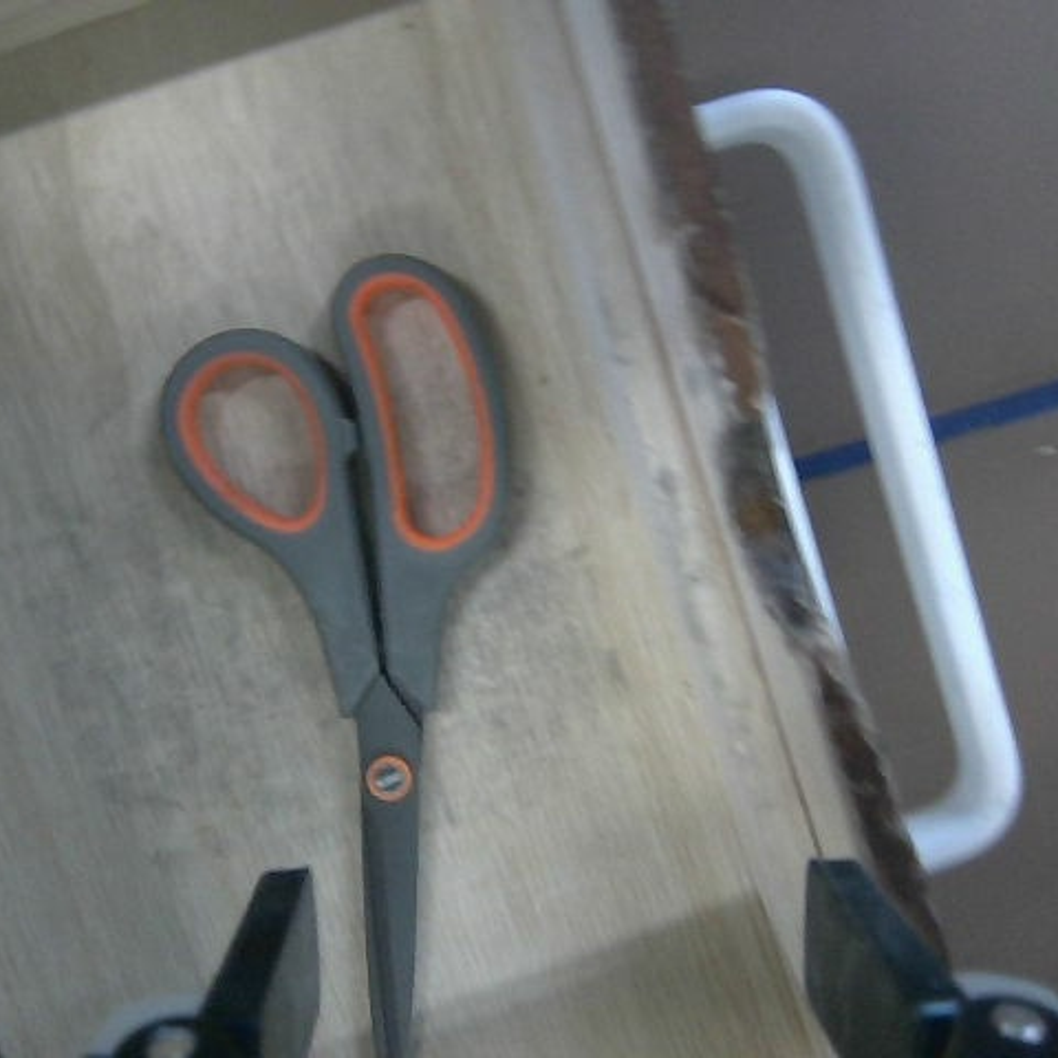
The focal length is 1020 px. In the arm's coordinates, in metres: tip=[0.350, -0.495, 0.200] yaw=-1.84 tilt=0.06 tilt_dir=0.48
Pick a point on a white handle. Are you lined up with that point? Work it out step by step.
White handle: at (796, 126)
Spot straight below the gripper: (549, 751)
Gap right in the picture ≈ 0.050 m
Gap up in the picture ≈ 0.132 m
Picture right, in the arm's axes = (cos(yaw), sin(yaw)) = (cos(-1.84), sin(-1.84)) = (-0.266, -0.964)
Picture up, in the arm's axes = (-sin(yaw), cos(yaw)) = (0.964, -0.266)
Move = gap right * picture right + gap up * picture up = 0.050 * (-0.266, -0.964) + 0.132 * (0.964, -0.266) = (0.114, -0.083) m
Target = tip + move = (0.350, -0.495) + (0.114, -0.083) = (0.464, -0.578) m
Length of the move = sqrt(0.114^2 + (-0.083)^2) = 0.141 m
Lined up (within 0.02 m)? 0.141 >= 0.02, so no
